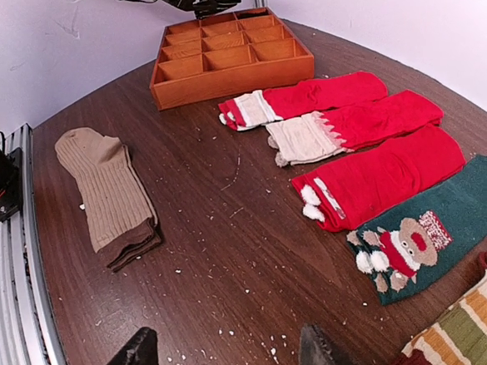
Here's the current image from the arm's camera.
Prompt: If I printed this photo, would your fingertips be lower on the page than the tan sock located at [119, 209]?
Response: Yes.

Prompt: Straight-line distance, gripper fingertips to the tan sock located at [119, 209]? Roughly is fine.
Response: Measured from the fingertips, the tan sock located at [119, 209] is 27 centimeters away.

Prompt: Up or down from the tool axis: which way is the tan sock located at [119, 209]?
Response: To aim directly at the tan sock located at [119, 209], the end effector must shift, in its own frame, down.

